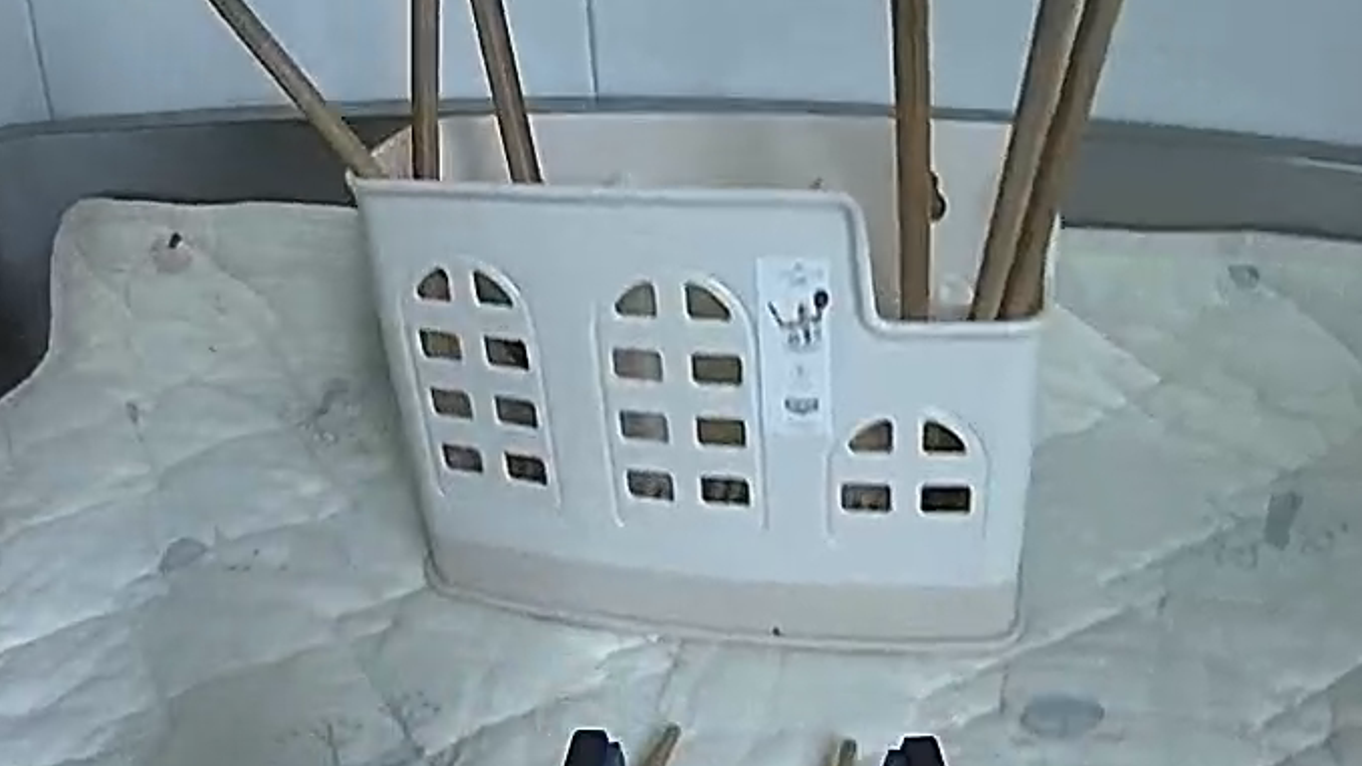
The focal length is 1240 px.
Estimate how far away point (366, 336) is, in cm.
54.2
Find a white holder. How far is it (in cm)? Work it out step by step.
Position in the image: (669, 407)
Opposite edges: (394, 378), (1035, 378)
Apparent span = 1035 − 394 = 641 px
Actual span ≈ 18.6 cm
Distance from the camera = focal length × actual span / apparent span = 1240 × 18.6 / 641 = 36.0 cm
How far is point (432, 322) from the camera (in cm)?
34.8
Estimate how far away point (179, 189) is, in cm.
56.1
